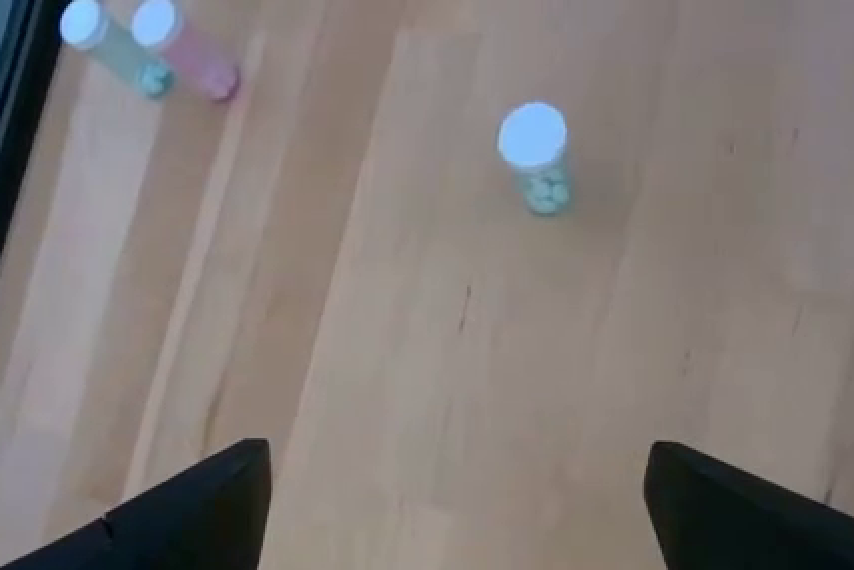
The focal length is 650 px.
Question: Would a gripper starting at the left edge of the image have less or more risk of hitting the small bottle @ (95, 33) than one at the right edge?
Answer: more

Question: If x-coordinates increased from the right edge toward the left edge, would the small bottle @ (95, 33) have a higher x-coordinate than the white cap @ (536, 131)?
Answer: yes

